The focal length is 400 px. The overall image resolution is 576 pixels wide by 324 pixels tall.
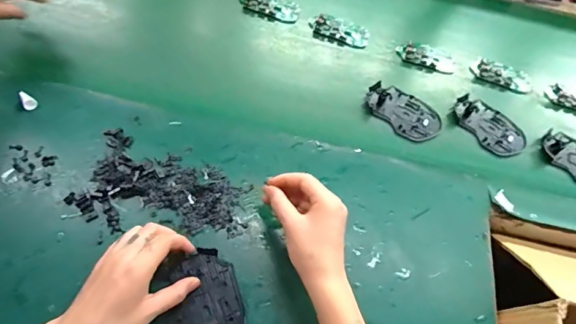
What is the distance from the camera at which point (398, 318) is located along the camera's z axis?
1.492 ft

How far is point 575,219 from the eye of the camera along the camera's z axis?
0.545m

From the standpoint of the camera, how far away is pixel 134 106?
527mm

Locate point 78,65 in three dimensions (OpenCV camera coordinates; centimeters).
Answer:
(-30.2, -13.9, 57.9)

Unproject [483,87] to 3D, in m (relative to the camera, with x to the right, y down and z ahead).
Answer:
(0.318, -0.121, 0.652)

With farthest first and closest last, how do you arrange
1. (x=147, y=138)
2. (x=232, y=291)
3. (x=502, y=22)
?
(x=502, y=22) → (x=147, y=138) → (x=232, y=291)

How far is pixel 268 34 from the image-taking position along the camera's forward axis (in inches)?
25.03

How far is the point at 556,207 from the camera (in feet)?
1.814

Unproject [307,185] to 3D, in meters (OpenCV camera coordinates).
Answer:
(0.020, 0.025, 0.426)

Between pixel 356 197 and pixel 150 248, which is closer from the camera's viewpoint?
pixel 150 248

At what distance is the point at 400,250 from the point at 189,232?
0.841ft

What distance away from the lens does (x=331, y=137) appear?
55.3 cm

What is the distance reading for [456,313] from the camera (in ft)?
1.537

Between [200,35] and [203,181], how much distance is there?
10.04 inches

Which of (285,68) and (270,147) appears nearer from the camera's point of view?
(270,147)

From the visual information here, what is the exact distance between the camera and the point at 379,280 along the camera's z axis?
473 millimetres

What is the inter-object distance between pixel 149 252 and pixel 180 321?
87 millimetres

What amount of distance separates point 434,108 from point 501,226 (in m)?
0.193

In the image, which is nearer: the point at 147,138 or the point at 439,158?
the point at 147,138

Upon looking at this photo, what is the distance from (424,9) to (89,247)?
2.292 feet

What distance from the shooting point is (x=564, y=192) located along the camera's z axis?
0.570 meters

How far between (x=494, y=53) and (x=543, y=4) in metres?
0.130

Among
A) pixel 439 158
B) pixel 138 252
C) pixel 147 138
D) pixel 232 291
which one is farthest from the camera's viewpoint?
pixel 439 158
